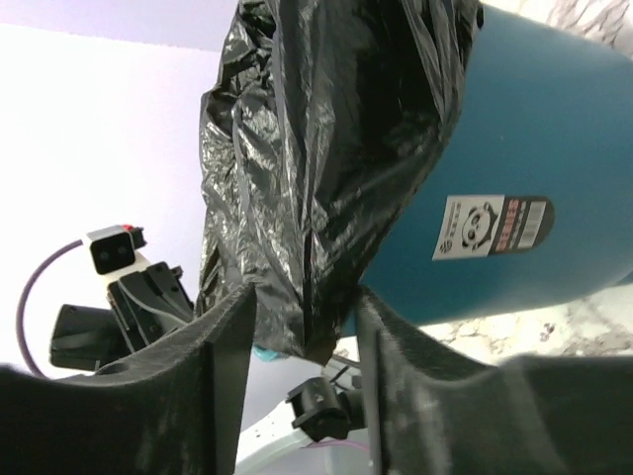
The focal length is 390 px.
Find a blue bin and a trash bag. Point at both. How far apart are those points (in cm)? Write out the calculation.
Blue bin: pixel (517, 223), depth ≈ 18.7 cm
Trash bag: pixel (328, 118), depth ≈ 12.9 cm
Gap across the image ≈ 9.8 cm
Depth gap = 18.7 − 12.9 = 5.8 cm
Distance = √(gap across the image² + depth gap²) = √(9.8² + 5.8²) = 11.4 cm
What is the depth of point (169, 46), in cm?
92.7
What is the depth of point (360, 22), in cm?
13.0
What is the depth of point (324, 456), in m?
0.893
